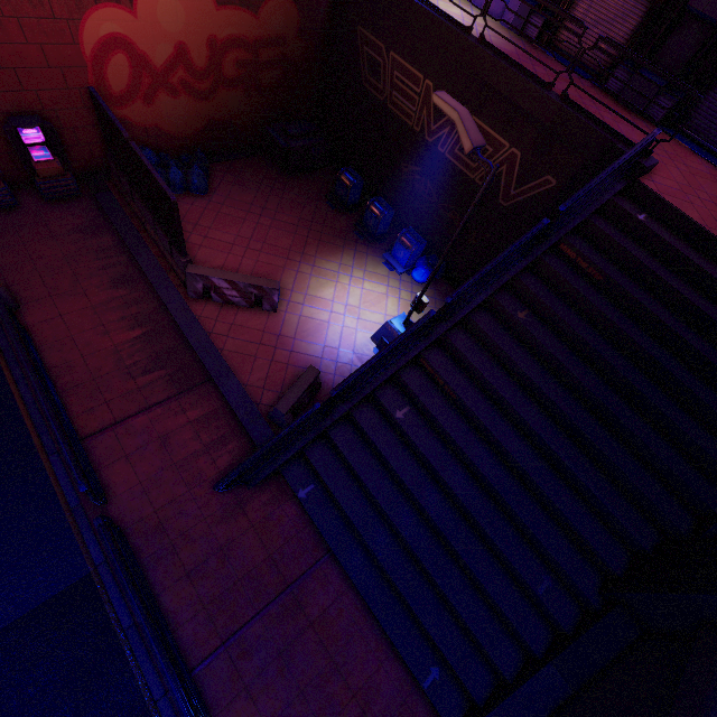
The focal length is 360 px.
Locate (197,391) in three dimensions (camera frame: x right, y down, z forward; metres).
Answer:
(-3.99, 0.82, 8.89)

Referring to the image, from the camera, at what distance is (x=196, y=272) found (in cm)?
963

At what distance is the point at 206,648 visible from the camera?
6.48 metres

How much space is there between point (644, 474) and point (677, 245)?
4972mm

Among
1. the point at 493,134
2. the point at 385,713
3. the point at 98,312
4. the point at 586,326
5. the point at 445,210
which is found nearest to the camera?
the point at 385,713

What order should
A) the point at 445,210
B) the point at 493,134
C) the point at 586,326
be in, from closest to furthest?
the point at 586,326 < the point at 493,134 < the point at 445,210

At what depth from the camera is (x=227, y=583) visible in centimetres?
705

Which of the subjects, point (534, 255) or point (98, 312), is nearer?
point (534, 255)

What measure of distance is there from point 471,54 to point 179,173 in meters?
9.47

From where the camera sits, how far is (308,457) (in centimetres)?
822

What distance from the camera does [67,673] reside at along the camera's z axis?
6.03 metres

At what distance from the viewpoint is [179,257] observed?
962 centimetres

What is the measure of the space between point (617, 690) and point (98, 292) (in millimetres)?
13762

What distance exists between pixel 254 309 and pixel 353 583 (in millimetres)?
7464

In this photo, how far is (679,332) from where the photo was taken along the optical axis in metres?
7.41

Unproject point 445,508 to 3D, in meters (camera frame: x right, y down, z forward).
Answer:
(1.85, 3.19, 7.65)

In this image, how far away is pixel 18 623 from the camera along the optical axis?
619 cm

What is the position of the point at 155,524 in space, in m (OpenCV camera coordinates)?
(-4.11, 3.36, 7.25)

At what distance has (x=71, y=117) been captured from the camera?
1036 centimetres

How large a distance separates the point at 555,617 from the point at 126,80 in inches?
675

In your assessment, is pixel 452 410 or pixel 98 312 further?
pixel 98 312

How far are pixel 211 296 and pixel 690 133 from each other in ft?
49.3

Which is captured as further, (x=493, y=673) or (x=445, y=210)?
(x=445, y=210)
